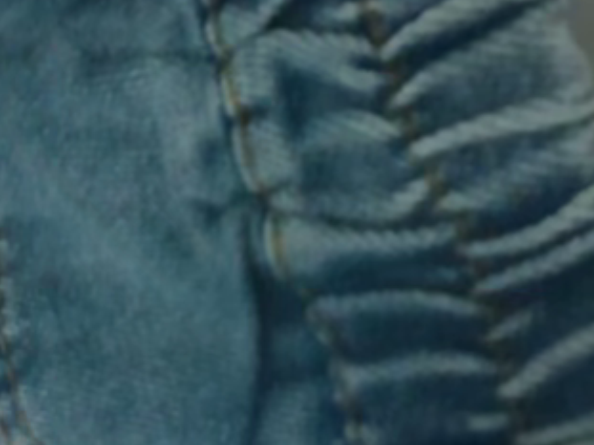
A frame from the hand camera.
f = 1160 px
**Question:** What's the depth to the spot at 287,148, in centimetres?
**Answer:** 14

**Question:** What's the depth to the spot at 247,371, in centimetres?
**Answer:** 15

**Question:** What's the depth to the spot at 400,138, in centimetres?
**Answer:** 13

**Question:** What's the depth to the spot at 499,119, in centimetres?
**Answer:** 13

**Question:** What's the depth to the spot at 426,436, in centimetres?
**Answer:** 13

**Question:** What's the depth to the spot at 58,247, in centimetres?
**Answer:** 17

